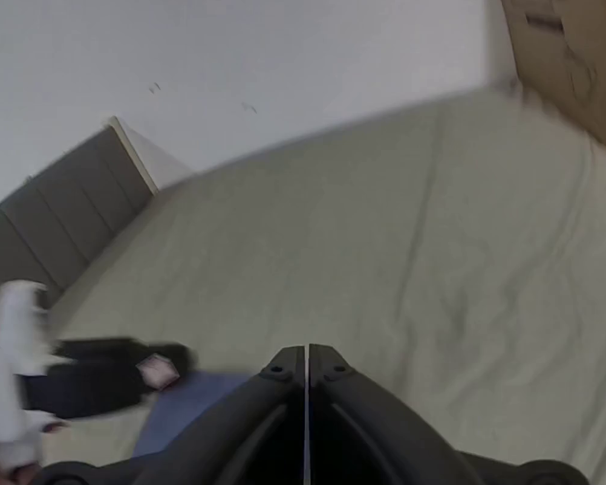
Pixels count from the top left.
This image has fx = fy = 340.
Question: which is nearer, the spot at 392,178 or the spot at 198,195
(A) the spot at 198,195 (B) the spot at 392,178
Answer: B

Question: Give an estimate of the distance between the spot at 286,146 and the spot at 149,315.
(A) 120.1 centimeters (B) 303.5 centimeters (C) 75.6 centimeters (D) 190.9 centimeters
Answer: C

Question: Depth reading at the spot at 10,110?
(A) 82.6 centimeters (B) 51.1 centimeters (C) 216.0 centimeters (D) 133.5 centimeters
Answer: D

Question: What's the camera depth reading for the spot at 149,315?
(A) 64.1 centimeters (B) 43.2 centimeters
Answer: A

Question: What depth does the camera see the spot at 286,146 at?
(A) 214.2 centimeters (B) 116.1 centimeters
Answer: B

